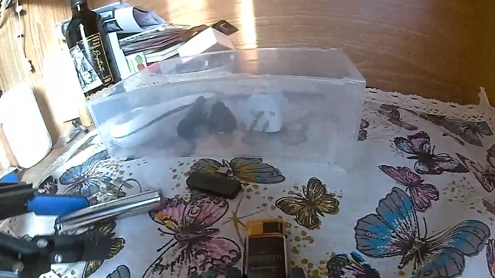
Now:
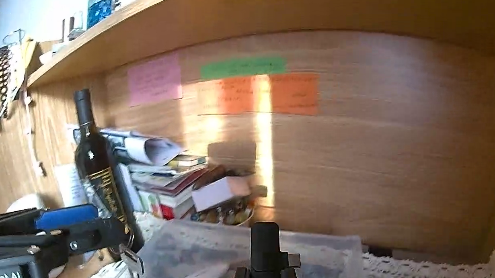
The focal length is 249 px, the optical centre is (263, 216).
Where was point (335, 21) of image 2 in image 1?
out of view
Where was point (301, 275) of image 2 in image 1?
[288, 97]
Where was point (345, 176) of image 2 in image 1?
[324, 24]
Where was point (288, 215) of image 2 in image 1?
hidden
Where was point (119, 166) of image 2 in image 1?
[108, 34]
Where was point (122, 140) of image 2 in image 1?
[112, 12]
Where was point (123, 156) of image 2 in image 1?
[112, 27]
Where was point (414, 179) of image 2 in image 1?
[391, 26]
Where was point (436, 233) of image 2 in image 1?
[422, 81]
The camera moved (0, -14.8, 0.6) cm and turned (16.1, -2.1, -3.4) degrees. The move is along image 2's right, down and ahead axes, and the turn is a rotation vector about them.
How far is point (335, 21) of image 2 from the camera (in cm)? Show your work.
Same point in image 1: out of view, so can't triangulate
Depth: about 21.9 cm
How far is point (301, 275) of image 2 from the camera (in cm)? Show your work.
Same point in image 1: (288, 97)
Lens distortion: too large to triangulate
Depth: about 33.1 cm
